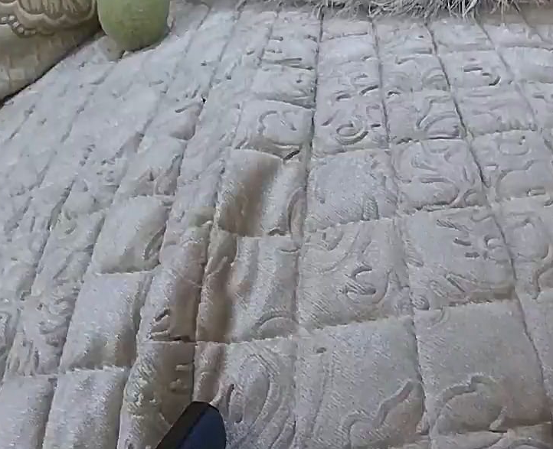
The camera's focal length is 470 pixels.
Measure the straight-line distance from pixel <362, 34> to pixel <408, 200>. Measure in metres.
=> 0.14
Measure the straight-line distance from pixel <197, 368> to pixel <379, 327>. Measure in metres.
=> 0.05
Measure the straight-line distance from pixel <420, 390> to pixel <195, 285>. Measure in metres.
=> 0.07
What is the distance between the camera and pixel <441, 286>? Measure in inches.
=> 5
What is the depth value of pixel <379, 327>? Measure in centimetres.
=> 12
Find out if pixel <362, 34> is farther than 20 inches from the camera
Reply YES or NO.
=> NO
